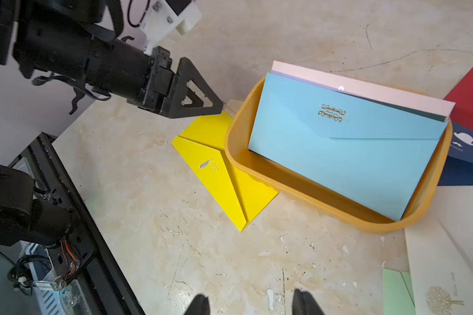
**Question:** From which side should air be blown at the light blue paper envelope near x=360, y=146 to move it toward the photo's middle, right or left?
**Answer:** right

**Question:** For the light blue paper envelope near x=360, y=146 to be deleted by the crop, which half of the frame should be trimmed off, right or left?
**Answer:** right

